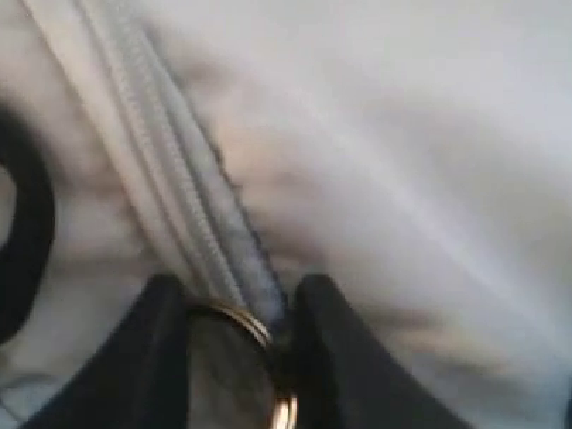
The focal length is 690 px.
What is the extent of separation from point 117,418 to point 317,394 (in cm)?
2.9

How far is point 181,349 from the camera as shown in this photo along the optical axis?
0.345ft

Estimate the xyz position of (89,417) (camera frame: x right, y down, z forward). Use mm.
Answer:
(-21, 22, 77)

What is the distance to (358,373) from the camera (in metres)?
0.088

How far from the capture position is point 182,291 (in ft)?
0.365

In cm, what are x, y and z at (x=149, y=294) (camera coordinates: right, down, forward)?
(-2.1, 1.2, 10.7)

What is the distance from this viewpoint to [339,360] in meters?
0.090

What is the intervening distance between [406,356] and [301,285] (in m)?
0.033

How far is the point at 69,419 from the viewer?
7.6 cm

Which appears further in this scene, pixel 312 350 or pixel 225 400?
pixel 225 400

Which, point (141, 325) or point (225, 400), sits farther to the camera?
point (225, 400)

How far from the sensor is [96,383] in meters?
0.084

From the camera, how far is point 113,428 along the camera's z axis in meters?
0.075

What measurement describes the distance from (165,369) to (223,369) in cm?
3.4

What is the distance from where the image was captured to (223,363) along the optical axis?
0.414 ft
